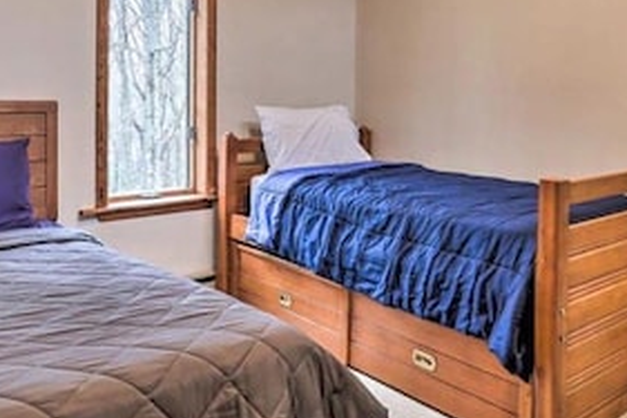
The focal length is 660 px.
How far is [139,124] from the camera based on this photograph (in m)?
3.61

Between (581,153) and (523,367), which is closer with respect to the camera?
(523,367)

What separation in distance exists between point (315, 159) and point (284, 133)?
0.23 metres

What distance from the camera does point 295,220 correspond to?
10.4 feet

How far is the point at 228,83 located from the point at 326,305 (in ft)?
4.78

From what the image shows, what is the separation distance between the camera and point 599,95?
2990mm

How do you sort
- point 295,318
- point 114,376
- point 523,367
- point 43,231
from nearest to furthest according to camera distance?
point 114,376 → point 523,367 → point 43,231 → point 295,318

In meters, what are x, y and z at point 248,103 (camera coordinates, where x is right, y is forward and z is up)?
(-0.37, 3.88, 0.62)

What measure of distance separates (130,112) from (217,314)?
2.07 metres

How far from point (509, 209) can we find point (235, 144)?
1678 millimetres

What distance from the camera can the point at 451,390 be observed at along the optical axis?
250 cm

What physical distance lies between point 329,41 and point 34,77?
1776 mm

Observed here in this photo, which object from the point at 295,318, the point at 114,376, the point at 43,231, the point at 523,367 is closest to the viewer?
the point at 114,376

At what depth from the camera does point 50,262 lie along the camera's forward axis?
2299 millimetres

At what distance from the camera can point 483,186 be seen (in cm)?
308

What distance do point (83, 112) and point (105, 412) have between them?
7.30ft

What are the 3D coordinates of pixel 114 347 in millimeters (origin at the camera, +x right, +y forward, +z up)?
(-433, 1581, -294)

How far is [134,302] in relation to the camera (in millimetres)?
1877

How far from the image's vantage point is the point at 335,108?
158 inches

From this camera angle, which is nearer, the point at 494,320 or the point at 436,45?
the point at 494,320

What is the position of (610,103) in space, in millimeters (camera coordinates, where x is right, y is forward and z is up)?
(1383, 2955, 487)

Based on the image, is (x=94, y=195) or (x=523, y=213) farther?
(x=94, y=195)

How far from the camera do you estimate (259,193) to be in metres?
3.42
